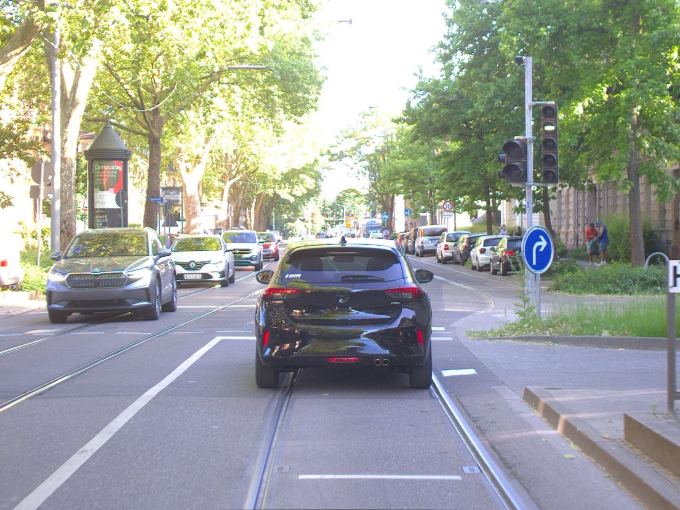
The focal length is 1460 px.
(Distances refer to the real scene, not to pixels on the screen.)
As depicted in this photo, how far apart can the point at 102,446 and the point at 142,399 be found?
9.20 ft

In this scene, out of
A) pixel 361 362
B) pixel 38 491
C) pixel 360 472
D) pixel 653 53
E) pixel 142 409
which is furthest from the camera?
pixel 653 53

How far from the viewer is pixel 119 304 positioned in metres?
24.7

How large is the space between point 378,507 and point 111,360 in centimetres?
982

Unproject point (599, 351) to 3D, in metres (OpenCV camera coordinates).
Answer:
(3.15, 1.16, 17.67)

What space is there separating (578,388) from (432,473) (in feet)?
15.0

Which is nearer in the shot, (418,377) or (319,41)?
(418,377)

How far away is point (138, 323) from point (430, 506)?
15.8 m

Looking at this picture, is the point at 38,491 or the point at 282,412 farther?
the point at 282,412

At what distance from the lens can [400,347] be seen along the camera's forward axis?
43.1ft

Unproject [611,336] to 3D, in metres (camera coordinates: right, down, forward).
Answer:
(3.43, 1.03, 18.45)

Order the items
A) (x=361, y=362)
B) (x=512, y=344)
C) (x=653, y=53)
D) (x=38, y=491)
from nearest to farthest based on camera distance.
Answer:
(x=38, y=491), (x=361, y=362), (x=512, y=344), (x=653, y=53)

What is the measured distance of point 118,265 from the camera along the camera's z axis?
80.5 feet

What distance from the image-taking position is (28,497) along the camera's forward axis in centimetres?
823

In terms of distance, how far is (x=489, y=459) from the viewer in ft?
32.5

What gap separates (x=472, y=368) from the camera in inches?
631

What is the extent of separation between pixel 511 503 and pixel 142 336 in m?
13.2

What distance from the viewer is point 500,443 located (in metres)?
10.5

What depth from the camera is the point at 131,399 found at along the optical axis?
13086 millimetres

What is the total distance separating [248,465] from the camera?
9.55m

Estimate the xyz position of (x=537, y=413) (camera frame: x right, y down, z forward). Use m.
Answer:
(1.61, 1.28, 11.87)

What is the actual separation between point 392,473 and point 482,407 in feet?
10.6

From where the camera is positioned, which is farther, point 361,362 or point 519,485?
point 361,362
